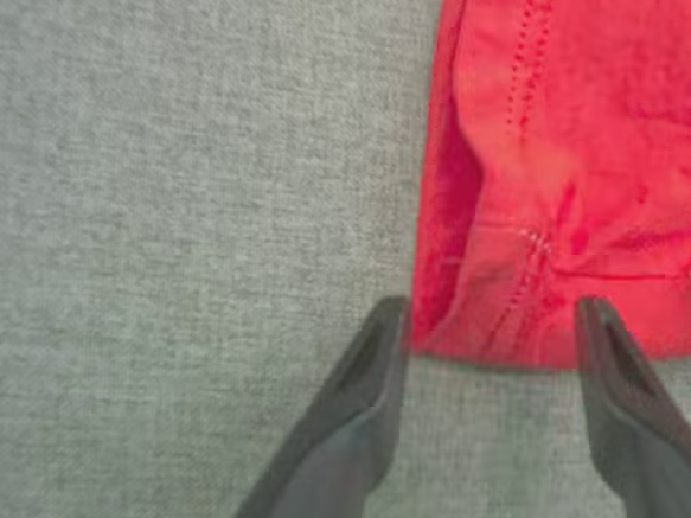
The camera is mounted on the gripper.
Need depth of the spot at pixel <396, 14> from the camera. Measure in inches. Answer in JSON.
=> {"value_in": 4.9}
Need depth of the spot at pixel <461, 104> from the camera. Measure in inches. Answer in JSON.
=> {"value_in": 4.5}
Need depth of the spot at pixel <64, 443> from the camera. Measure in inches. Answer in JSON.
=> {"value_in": 4.2}
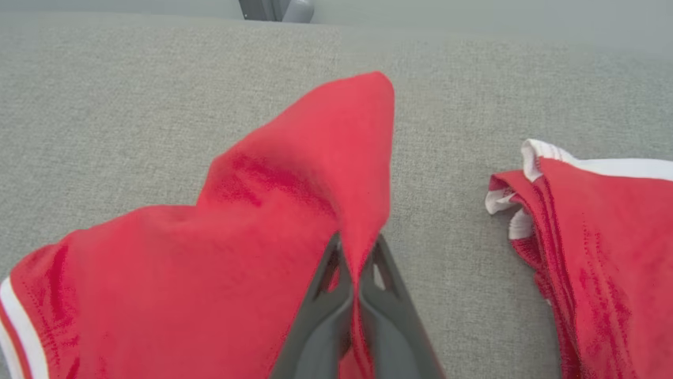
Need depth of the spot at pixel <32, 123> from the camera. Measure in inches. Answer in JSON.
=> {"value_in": 10.9}
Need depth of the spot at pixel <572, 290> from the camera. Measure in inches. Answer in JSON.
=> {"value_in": 6.6}
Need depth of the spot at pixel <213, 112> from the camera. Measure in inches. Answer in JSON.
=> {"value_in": 10.7}
